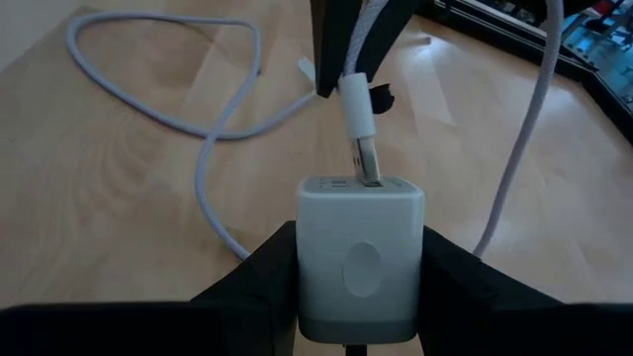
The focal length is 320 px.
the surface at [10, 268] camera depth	117 mm
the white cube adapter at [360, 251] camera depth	77 mm
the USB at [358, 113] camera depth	81 mm
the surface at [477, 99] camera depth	340 mm
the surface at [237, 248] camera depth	149 mm
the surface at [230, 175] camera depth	176 mm
